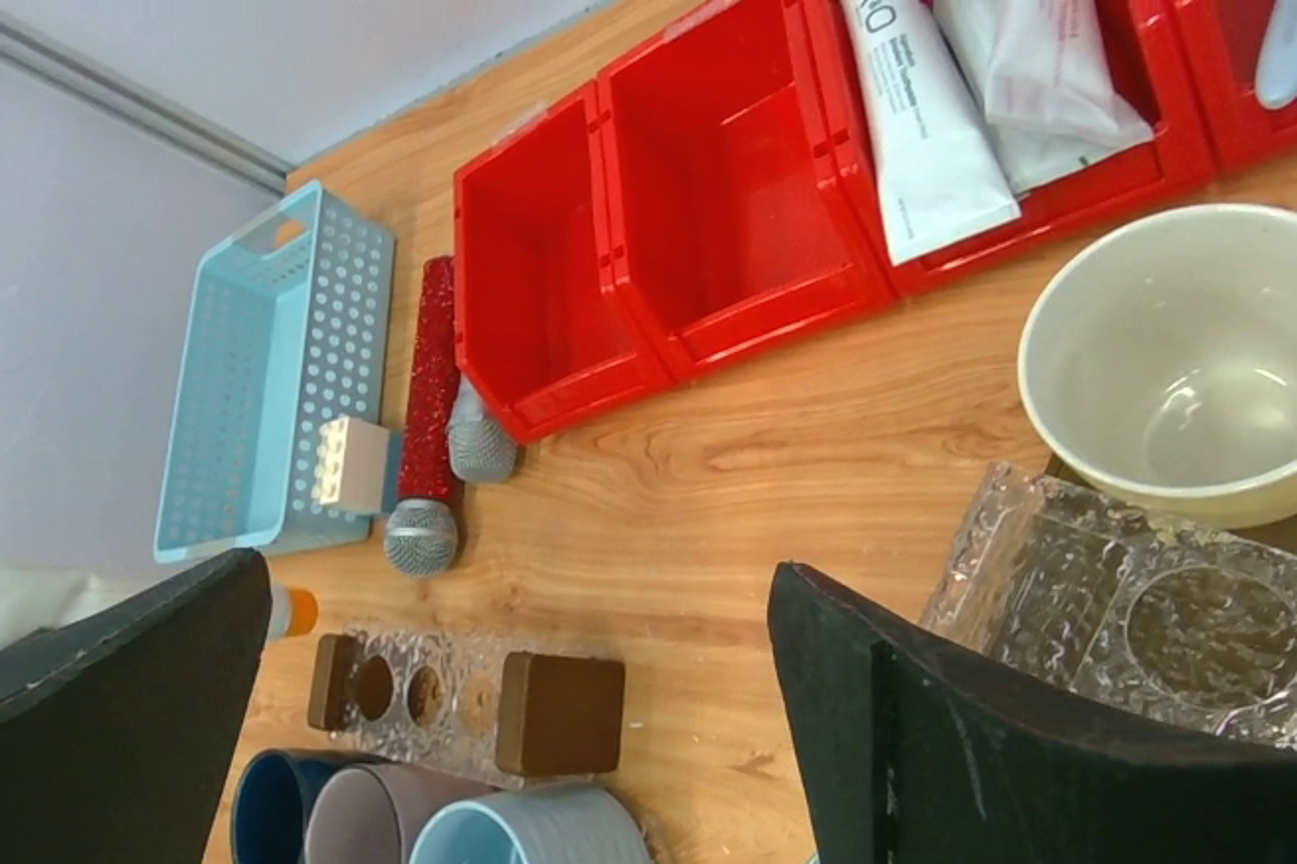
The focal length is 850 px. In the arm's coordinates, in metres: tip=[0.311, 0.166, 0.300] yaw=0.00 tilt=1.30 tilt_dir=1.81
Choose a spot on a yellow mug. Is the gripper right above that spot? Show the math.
Yellow mug: at (1207, 350)
Going straight down, the gripper lands at: (993, 679)
Gap right in the image ≈ 0.098 m
Gap up in the image ≈ 0.097 m
Image right, in the arm's axes = (cos(yaw), sin(yaw)) = (cos(0.00), sin(0.00)) = (1.000, 0.000)
Image up, in the arm's axes = (-sin(yaw), cos(yaw)) = (0.000, 1.000)
Move = gap right * image right + gap up * image up = 0.098 * (1.000, 0.000) + 0.097 * (0.000, 1.000) = (0.098, 0.097) m
New position = tip + move = (0.311, 0.166) + (0.098, 0.097) = (0.409, 0.263) m
Length of the move = sqrt(0.098^2 + 0.097^2) = 0.138 m
Lined up (within 0.02 m)? 0.138 >= 0.02, so no
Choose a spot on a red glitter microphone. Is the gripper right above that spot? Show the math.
Red glitter microphone: at (420, 538)
Going straight down, the gripper lands at: (993, 679)
Gap right in the image ≈ -0.322 m
Gap up in the image ≈ 0.109 m
Image right, in the arm's axes = (cos(yaw), sin(yaw)) = (cos(0.00), sin(0.00)) = (1.000, 0.000)
Image up, in the arm's axes = (-sin(yaw), cos(yaw)) = (0.000, 1.000)
Move = gap right * image right + gap up * image up = -0.322 * (1.000, 0.000) + 0.109 * (0.000, 1.000) = (-0.322, 0.109) m
New position = tip + move = (0.311, 0.166) + (-0.322, 0.109) = (-0.011, 0.275) m
Length of the move = sqrt((-0.322)^2 + 0.109^2) = 0.340 m
Lined up (within 0.02 m)? 0.340 >= 0.02, so no
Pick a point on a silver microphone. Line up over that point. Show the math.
Silver microphone: at (479, 439)
Going straight down, the gripper lands at: (993, 679)
Gap right in the image ≈ -0.267 m
Gap up in the image ≈ 0.164 m
Image right, in the arm's axes = (cos(yaw), sin(yaw)) = (cos(0.00), sin(0.00)) = (1.000, 0.000)
Image up, in the arm's axes = (-sin(yaw), cos(yaw)) = (0.000, 1.000)
Move = gap right * image right + gap up * image up = -0.267 * (1.000, 0.000) + 0.164 * (0.000, 1.000) = (-0.267, 0.164) m
New position = tip + move = (0.311, 0.166) + (-0.267, 0.164) = (0.044, 0.330) m
Length of the move = sqrt((-0.267)^2 + 0.164^2) = 0.313 m
Lined up before moving (within 0.02 m)? 0.313 >= 0.02, so no
